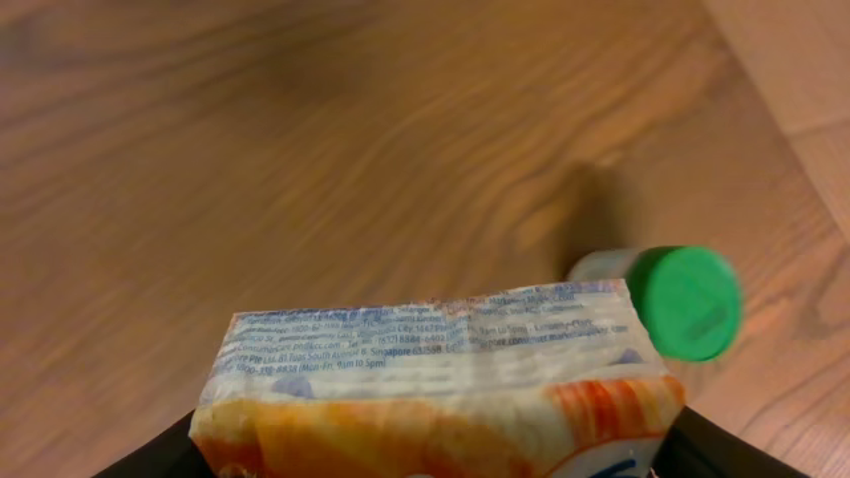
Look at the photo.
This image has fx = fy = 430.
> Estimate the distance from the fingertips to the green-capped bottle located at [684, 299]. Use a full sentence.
From the fingertips, the distance to the green-capped bottle located at [684, 299] comes to 21.5 centimetres.
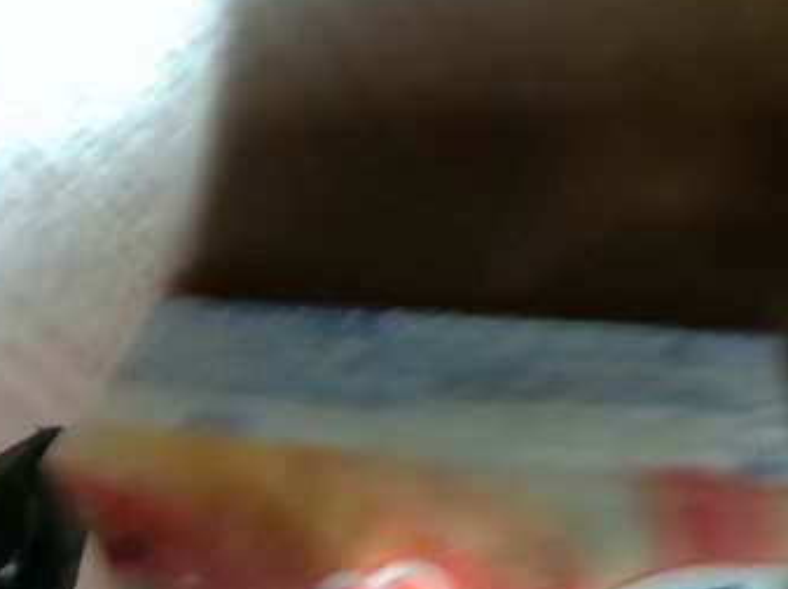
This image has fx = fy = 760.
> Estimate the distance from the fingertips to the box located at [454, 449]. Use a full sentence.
From the fingertips, the distance to the box located at [454, 449] comes to 1.9 centimetres.
